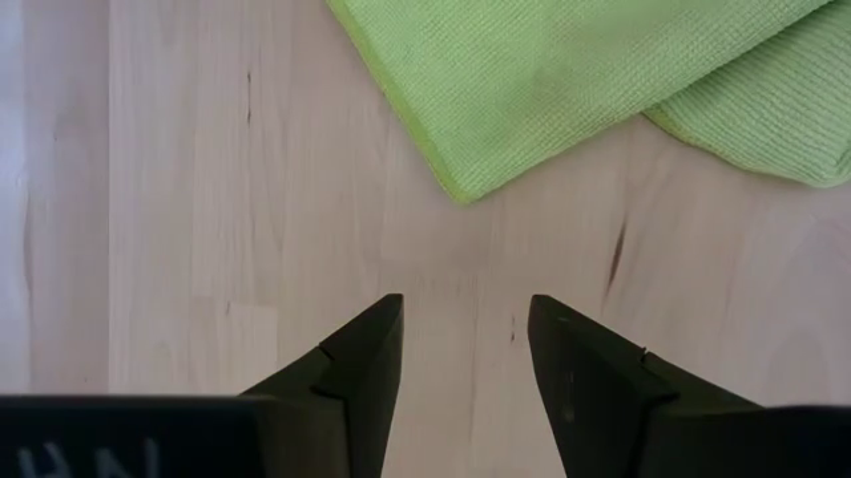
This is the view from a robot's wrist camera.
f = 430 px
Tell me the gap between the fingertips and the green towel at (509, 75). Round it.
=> About 11 cm.
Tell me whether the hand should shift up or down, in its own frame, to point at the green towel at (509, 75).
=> Up.
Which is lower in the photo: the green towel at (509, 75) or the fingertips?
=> The fingertips.
